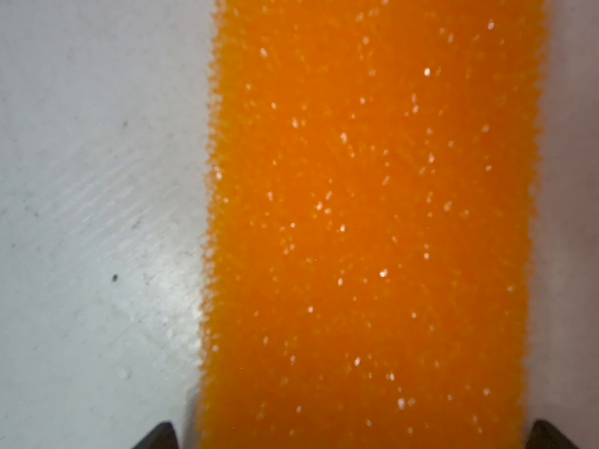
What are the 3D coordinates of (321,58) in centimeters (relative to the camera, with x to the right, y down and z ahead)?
(0.6, -3.9, 9.7)

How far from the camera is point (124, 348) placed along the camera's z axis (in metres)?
0.108

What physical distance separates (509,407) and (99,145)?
0.123 meters

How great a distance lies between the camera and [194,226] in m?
0.104

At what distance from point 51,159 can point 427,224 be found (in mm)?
99

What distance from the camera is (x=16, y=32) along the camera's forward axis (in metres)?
0.110

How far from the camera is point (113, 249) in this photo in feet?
0.353

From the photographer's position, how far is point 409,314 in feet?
0.314

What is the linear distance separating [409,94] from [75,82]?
3.39 inches

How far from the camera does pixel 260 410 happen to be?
103mm

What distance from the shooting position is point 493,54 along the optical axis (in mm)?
90

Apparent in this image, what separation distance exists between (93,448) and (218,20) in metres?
0.110

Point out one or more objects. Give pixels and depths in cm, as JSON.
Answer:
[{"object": "loose orange sponge", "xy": [366, 204], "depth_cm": 9.6}]

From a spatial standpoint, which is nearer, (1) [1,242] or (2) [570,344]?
(2) [570,344]

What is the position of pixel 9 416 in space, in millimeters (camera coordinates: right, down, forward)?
(-76, 48, 113)

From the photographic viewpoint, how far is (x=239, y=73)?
0.329ft

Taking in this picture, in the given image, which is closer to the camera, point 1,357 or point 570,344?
point 570,344
